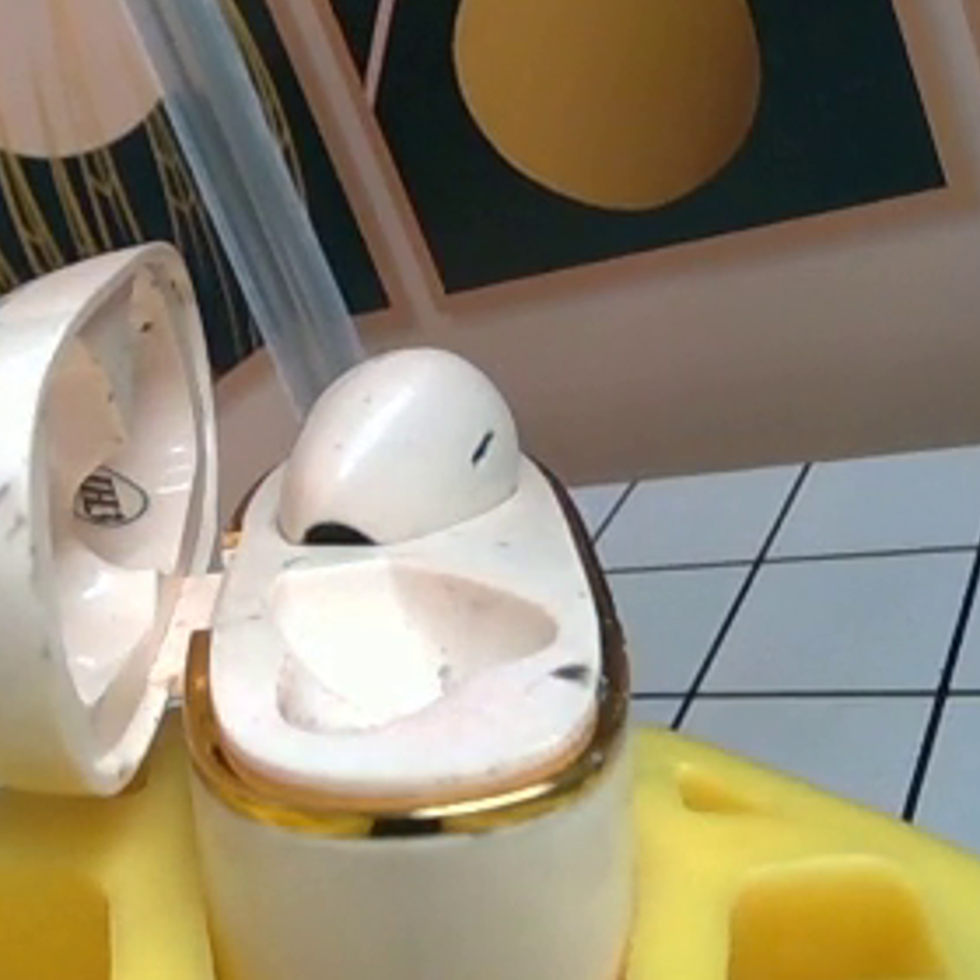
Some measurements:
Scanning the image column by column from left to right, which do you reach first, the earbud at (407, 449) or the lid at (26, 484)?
the lid
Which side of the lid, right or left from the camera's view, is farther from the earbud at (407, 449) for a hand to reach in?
left
